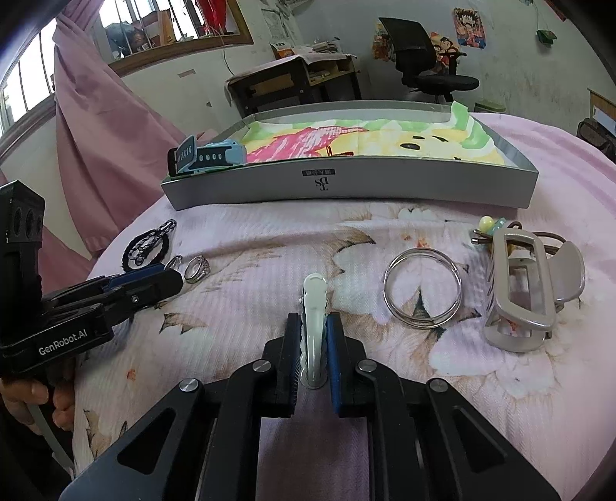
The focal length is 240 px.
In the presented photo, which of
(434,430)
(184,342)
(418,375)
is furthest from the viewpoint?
(184,342)

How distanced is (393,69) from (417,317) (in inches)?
81.03

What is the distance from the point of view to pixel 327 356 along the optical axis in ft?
0.324

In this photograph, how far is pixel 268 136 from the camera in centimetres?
32.1

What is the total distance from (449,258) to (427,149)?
16.2 cm

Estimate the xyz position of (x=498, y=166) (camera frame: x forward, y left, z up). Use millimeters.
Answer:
(117, -133, 66)

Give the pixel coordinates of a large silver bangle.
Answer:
(422, 294)

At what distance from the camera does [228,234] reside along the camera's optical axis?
158 millimetres

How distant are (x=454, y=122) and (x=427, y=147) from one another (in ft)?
0.398

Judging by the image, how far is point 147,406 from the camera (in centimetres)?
7.8

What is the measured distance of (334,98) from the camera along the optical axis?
1.693 meters

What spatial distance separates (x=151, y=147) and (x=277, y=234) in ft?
1.995

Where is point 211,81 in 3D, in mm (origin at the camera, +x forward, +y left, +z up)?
(756, 433, 793)

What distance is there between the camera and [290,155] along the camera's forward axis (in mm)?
249

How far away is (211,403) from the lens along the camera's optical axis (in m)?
0.063

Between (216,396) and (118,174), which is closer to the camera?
(216,396)

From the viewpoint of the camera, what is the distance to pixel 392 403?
0.057 m

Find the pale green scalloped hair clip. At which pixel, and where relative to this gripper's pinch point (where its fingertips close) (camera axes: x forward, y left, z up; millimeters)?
(314, 308), offset (-16, -1, 13)

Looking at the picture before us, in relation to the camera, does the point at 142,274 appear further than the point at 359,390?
Yes
